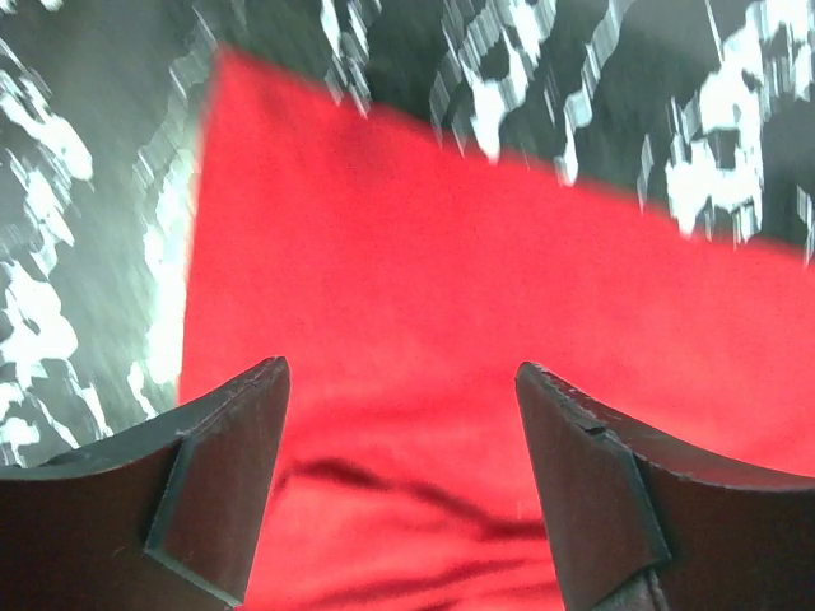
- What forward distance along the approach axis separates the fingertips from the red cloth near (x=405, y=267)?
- 7.2 cm
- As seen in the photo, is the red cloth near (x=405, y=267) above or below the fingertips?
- above
